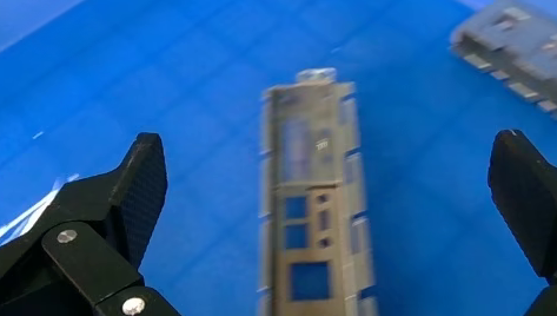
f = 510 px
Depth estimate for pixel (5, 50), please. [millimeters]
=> 280 mm
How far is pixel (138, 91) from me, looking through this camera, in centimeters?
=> 25.3 cm
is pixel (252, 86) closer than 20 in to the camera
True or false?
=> True
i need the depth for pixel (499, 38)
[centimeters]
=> 22.5 cm
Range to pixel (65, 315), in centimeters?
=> 11.1 cm
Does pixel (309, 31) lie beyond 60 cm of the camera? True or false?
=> False
